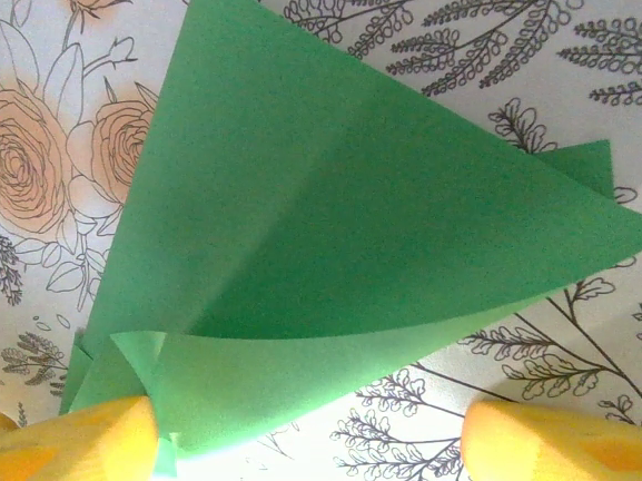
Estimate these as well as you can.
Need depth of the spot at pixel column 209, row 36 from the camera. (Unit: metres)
0.086
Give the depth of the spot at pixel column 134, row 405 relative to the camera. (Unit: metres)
0.082
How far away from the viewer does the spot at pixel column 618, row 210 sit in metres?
0.070
